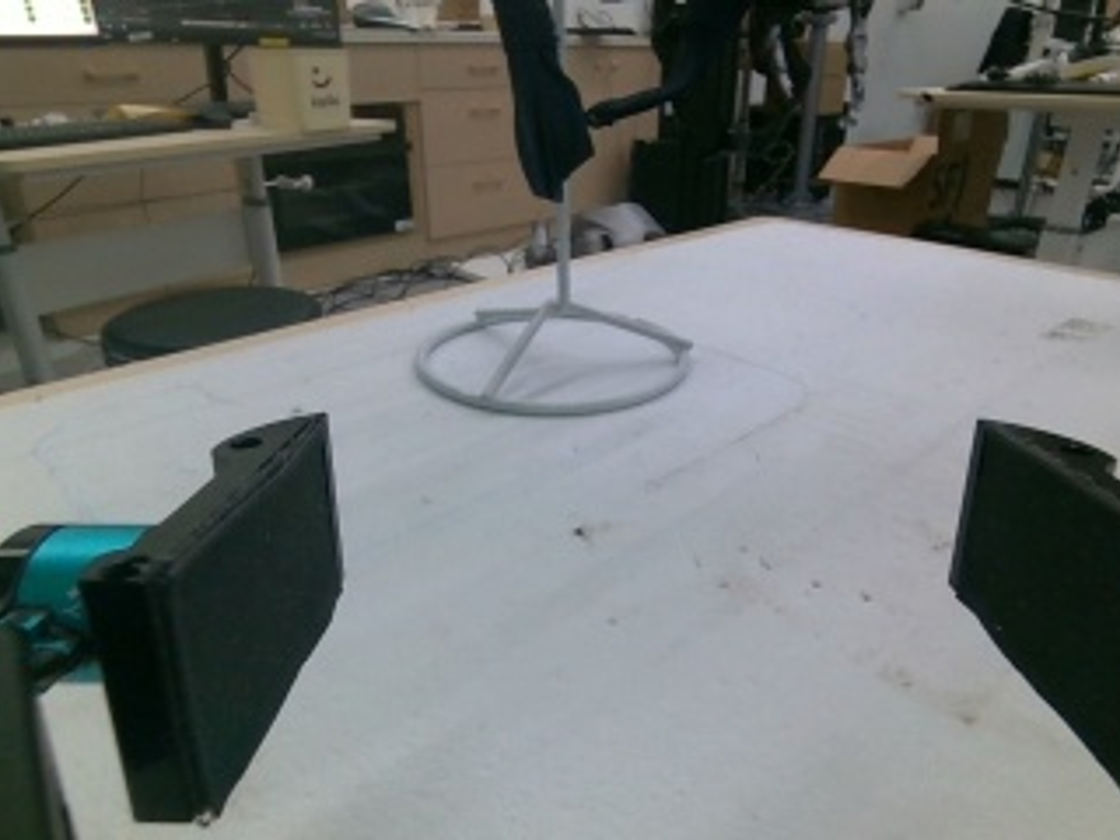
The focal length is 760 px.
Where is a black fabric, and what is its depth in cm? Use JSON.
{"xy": [551, 131], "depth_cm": 26.3}
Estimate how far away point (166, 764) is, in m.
0.065
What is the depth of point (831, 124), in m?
3.823
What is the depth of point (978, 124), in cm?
217.0
